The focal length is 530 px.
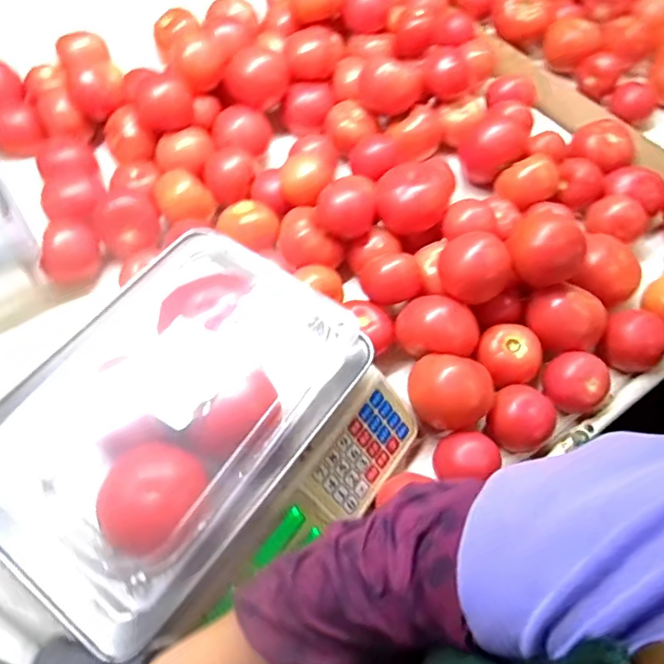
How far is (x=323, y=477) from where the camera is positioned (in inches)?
19.56

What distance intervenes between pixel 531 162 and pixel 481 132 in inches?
3.32

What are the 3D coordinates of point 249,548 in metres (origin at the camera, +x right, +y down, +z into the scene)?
(-0.070, 0.185, 0.458)

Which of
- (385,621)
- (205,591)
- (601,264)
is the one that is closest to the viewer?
(385,621)

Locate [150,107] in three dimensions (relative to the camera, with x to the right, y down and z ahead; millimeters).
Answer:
(-230, -283, 676)

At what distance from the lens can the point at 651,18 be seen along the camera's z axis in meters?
0.897

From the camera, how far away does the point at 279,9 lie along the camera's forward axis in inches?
33.82

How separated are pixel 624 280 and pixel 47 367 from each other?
63.7cm

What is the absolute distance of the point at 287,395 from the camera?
0.442 metres

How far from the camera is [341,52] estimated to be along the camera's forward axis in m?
0.793

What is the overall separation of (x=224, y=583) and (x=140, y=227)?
417mm

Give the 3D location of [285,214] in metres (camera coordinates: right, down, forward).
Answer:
(-0.058, -0.145, 0.661)

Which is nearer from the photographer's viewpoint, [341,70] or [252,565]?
[252,565]

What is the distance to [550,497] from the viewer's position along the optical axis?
0.226 meters

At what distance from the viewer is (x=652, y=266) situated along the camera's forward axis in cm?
71.2

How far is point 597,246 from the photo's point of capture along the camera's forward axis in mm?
636

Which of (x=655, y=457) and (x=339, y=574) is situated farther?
(x=339, y=574)

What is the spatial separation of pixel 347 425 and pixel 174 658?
0.235m

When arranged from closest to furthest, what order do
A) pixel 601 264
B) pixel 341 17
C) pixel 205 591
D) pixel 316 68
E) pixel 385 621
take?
pixel 385 621 < pixel 205 591 < pixel 601 264 < pixel 316 68 < pixel 341 17

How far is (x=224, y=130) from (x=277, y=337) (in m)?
0.403

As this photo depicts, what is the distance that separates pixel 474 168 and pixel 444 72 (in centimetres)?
13.5

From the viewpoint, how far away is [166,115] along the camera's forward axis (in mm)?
683

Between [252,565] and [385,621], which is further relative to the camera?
[252,565]
